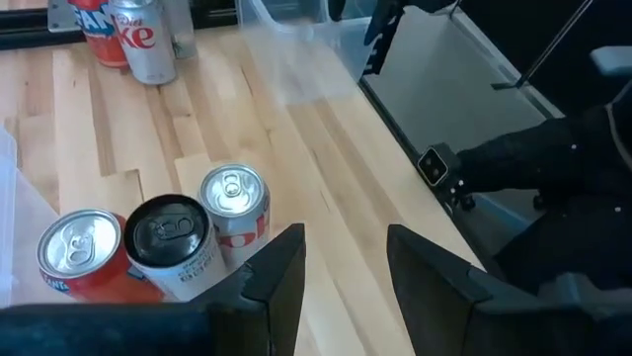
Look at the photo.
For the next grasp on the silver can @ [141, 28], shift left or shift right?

left

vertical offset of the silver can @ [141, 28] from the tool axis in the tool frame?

10.2 cm up

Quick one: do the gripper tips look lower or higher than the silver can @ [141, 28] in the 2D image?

lower

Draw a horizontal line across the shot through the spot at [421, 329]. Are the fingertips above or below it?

above

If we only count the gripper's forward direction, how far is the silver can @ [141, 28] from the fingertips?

approximately 35.8 cm

